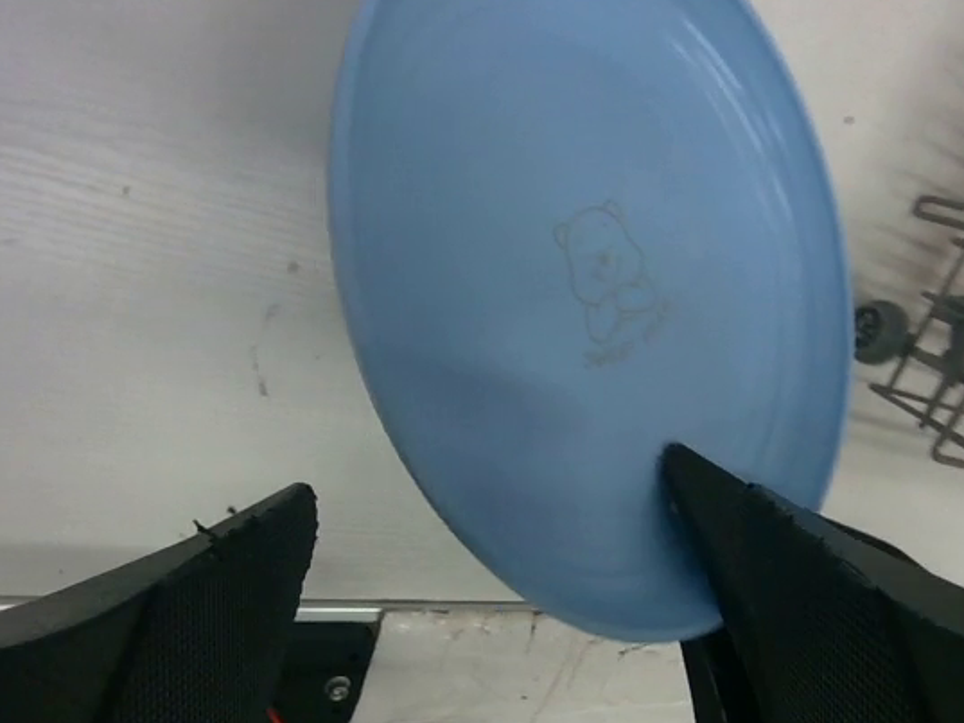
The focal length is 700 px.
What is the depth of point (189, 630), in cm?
9.6
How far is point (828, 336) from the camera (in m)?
0.235
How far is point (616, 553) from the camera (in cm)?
19.1
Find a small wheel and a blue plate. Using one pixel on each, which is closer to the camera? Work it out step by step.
Small wheel: at (878, 322), depth ≈ 37.3 cm
Blue plate: at (587, 232), depth ≈ 19.5 cm
Compare the depths: 19.5 < 37.3
Answer: blue plate
